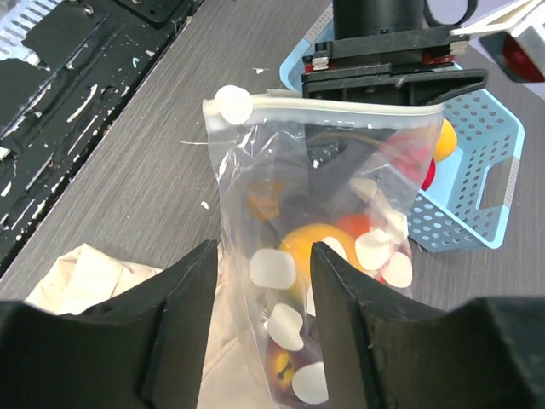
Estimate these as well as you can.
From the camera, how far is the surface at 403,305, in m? 0.077 m
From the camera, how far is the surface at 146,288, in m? 0.092 m
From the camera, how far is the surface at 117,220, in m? 0.302 m
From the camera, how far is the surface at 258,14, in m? 0.440 m
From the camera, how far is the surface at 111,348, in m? 0.051 m
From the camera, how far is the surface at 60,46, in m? 0.328 m
